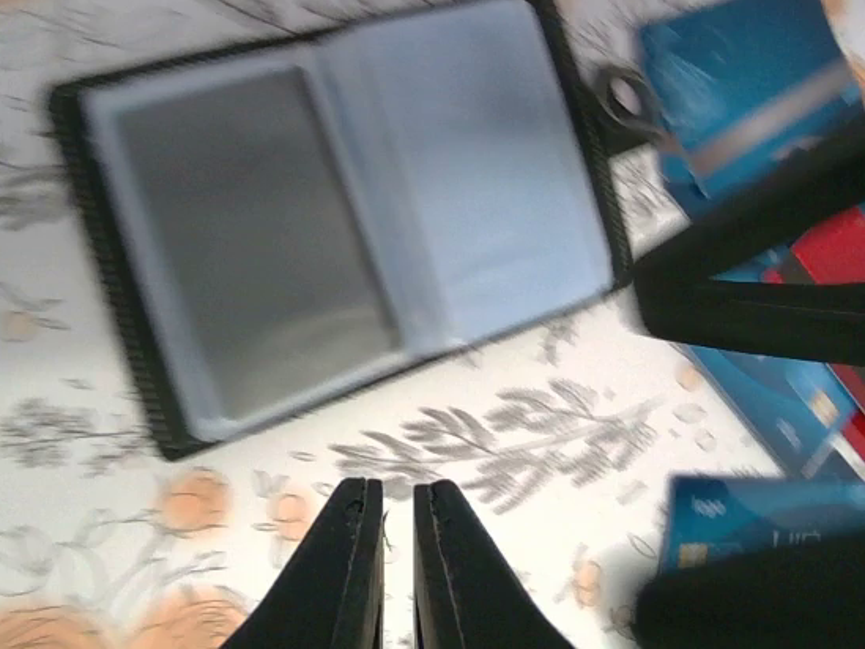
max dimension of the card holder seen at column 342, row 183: 0.158 m.
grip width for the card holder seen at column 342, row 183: 0.102 m.
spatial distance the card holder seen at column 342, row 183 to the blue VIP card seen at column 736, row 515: 0.174 m.
